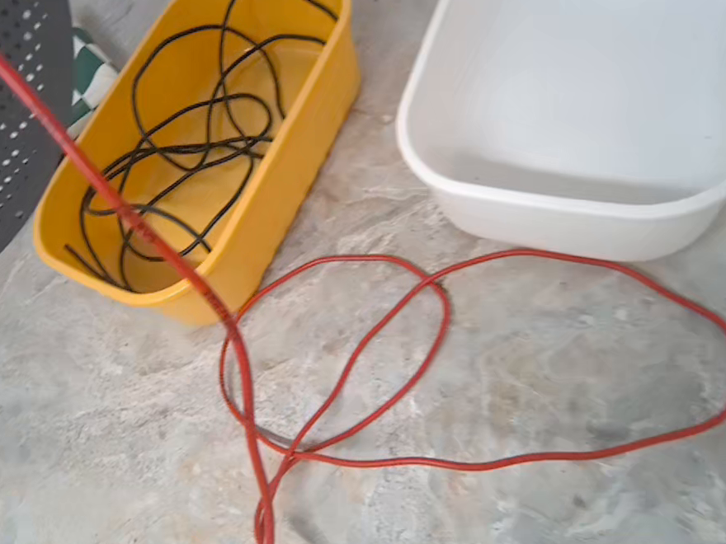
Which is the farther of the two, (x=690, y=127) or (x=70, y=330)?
(x=70, y=330)

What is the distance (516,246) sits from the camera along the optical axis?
0.319 m

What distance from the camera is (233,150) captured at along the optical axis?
0.414 meters

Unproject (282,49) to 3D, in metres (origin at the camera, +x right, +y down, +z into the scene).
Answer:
(-0.067, -0.164, 0.442)

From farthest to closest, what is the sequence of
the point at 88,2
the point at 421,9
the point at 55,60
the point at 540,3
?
the point at 88,2
the point at 421,9
the point at 540,3
the point at 55,60

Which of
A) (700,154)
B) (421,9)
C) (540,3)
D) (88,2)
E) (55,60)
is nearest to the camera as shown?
(55,60)

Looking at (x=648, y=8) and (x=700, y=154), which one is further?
(x=648, y=8)

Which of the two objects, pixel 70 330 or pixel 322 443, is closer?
pixel 322 443

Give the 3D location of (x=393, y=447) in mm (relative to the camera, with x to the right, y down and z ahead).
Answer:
(14, 87, 291)

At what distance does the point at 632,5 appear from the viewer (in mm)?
364

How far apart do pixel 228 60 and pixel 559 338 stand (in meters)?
0.330

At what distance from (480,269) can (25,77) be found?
235 millimetres

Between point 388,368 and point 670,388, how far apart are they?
5.30 inches

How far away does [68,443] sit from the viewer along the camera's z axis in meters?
0.351

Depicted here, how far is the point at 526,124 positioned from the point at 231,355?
226mm

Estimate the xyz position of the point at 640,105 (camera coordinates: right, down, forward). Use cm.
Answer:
(15.6, -8.7, 33.3)

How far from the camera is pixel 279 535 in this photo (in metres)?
0.287

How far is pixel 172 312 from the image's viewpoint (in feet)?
1.055

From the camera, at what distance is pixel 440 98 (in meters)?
0.333

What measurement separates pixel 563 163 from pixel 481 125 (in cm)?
5.7

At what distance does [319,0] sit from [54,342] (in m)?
0.299

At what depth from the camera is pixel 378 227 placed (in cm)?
35.2

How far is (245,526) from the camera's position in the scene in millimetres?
294
